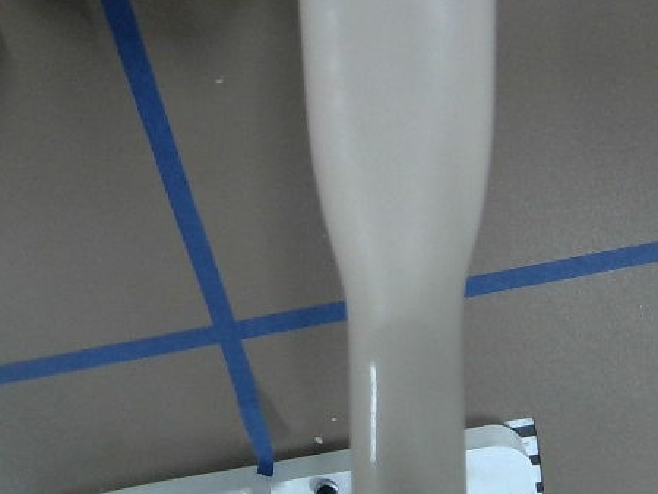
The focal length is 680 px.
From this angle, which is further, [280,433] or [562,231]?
[280,433]

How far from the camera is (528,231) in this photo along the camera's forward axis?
28.4 centimetres

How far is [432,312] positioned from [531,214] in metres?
0.174

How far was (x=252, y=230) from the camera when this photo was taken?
285 millimetres

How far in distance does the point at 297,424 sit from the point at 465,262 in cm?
22.6

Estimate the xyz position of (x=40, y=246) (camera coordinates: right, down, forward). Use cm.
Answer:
(-12.2, 0.0, 29.0)

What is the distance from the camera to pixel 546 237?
28.5 cm

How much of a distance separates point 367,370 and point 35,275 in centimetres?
21.9

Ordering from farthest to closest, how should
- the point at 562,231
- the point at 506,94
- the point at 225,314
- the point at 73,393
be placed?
1. the point at 73,393
2. the point at 225,314
3. the point at 562,231
4. the point at 506,94

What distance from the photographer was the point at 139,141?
0.267 m

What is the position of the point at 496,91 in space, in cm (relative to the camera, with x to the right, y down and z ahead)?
(6.4, -6.0, 25.6)

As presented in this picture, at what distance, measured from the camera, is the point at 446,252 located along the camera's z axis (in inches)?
4.77

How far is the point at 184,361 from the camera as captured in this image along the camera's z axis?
1.038 ft

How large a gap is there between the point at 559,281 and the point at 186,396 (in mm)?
180

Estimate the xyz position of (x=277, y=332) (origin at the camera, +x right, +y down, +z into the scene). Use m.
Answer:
(-0.023, 0.039, 0.309)

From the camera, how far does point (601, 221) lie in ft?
0.924

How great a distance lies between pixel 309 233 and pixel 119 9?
0.113m

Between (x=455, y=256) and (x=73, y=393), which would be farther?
(x=73, y=393)

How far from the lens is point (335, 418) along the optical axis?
0.331m

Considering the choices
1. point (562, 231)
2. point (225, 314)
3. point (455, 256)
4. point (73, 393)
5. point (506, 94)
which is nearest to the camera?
point (455, 256)

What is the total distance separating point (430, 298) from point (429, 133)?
0.029 m

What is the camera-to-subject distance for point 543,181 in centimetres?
27.4

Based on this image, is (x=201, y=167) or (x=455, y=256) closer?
(x=455, y=256)
